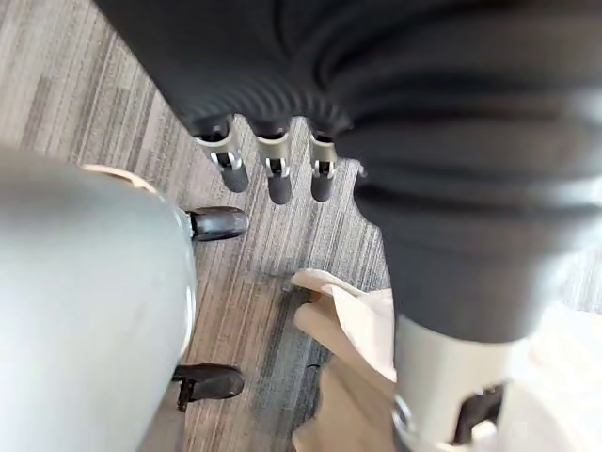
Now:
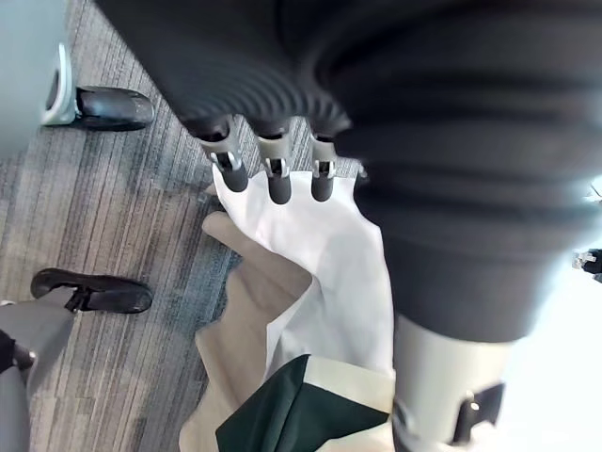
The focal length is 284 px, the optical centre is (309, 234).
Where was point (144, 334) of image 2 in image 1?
[234, 424]
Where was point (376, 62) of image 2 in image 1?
on the gripper
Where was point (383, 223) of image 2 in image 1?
on the gripper
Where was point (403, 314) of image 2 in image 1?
on the gripper
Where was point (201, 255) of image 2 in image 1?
[285, 341]
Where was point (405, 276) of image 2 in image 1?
on the gripper
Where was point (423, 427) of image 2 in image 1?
on the gripper
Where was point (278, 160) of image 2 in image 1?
on the gripper
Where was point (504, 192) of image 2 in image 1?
on the gripper
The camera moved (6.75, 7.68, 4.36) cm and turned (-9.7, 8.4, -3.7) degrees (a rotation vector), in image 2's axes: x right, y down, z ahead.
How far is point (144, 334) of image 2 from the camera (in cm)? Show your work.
Same point in image 1: (234, 424)
Lens distortion: small
Without the rotation = (234, 424) rotated by (9.7, -8.4, 3.7) degrees = (186, 362)
Shift in x = 186 - 144 = 42 px
Pixels from centre = 186 - 309 = -123 px
Depth = (focal length * move right - pixels from centre * move ahead) / shift = (284 * 6.75 - (-123) * 4.36) / 42 = (1917 - (-536.28)) / 42 = 2453.28 / 42 = 58.4 cm
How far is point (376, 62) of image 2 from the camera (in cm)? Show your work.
Same point in image 1: it moves with the camera, so can't triangulate
Depth by eye: about 4.9 cm
